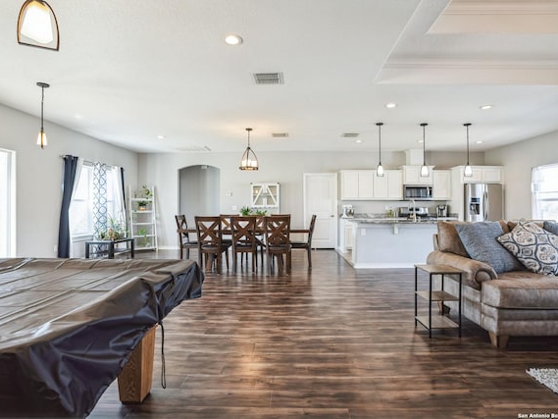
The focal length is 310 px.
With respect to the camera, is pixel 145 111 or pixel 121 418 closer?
pixel 121 418

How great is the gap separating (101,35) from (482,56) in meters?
4.03

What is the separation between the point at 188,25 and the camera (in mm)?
2621

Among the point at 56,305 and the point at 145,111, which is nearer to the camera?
the point at 56,305

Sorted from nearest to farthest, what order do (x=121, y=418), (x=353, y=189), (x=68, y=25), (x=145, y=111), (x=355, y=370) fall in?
(x=121, y=418), (x=355, y=370), (x=68, y=25), (x=145, y=111), (x=353, y=189)

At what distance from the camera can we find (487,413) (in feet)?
5.46

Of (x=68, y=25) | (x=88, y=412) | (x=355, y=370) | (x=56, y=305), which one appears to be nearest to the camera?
(x=88, y=412)

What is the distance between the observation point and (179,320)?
3.15 m

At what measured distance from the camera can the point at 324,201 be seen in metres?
8.55

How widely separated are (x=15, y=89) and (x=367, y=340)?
521cm

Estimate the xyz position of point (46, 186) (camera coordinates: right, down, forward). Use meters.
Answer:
(-4.13, -0.40, 5.61)

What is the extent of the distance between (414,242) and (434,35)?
3.78 meters

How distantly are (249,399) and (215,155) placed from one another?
7.57 metres

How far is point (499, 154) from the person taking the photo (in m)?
7.88

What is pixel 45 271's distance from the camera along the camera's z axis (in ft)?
6.52

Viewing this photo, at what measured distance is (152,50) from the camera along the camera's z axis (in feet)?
10.0

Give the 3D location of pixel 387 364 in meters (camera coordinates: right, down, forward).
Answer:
(0.80, 1.13, 2.21)

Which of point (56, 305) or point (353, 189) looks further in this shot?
point (353, 189)

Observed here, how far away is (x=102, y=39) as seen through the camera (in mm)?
2867

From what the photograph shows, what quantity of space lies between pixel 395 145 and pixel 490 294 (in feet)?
19.0

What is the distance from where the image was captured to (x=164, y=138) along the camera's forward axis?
6995 mm

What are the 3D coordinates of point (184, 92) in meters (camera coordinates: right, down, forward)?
(-1.26, -1.57, 4.18)

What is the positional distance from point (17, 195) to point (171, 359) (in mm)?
4529
